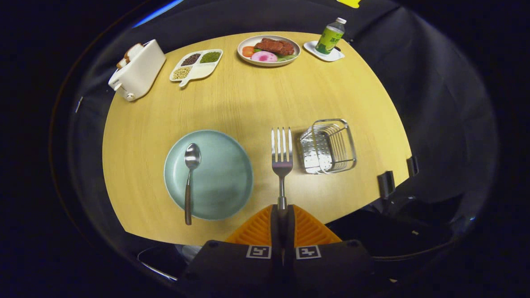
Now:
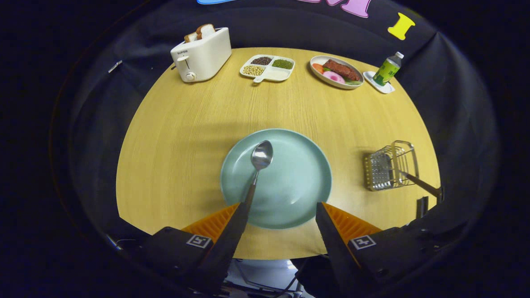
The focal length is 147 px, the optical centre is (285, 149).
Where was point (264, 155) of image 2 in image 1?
[193, 157]
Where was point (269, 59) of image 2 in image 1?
[198, 56]
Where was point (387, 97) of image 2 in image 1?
[334, 65]
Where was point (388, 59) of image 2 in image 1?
[328, 26]
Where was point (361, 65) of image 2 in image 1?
[303, 35]
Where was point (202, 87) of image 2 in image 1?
[143, 102]
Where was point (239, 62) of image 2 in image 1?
[172, 67]
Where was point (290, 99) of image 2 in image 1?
[215, 93]
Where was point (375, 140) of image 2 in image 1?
[311, 117]
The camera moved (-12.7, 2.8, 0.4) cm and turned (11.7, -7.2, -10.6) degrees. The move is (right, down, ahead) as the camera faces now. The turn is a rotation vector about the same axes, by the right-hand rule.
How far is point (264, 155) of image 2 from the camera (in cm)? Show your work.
Same point in image 1: (193, 157)
Lens distortion: too large to triangulate
Depth: about 28.9 cm
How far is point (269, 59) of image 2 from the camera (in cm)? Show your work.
Same point in image 1: (198, 56)
Lens distortion: too large to triangulate
Depth: about 42.5 cm
